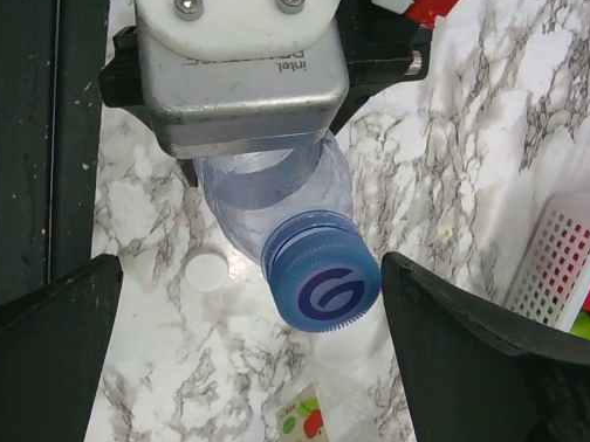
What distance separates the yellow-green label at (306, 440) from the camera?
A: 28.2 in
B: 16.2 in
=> B: 16.2 in
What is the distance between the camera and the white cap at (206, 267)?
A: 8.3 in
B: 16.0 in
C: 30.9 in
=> B: 16.0 in
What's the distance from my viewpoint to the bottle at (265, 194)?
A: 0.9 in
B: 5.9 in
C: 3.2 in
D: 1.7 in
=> B: 5.9 in
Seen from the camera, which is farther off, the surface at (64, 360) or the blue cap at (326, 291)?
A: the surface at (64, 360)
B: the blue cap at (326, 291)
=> B: the blue cap at (326, 291)
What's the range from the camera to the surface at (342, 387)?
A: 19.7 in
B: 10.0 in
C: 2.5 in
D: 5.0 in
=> A: 19.7 in
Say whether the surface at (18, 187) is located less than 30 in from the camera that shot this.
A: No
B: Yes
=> B: Yes
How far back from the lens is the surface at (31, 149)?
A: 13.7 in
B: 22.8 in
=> A: 13.7 in
